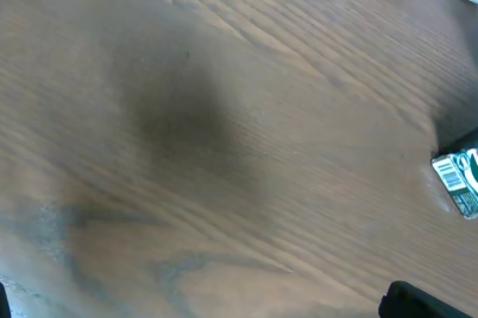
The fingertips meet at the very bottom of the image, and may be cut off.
Question: Suppose you drive the end effector forward by 13 cm. Would you still come up short of the white barcode label @ column 448, row 175? Format: JSON
Answer: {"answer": true}

Question: To center the gripper on the white barcode label @ column 448, row 175, go left or right? Format: JSON
Answer: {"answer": "right"}

Question: How much more forward travel do the fingers need to be level with the green packet @ column 476, row 173 in cm? Format: JSON
Answer: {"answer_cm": 23.4}

Question: Tell me the sideways distance I'd have to cover to line up with the green packet @ column 476, row 173. Measure in cm. Format: JSON Use signs: + is right.
Answer: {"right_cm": 25.2}

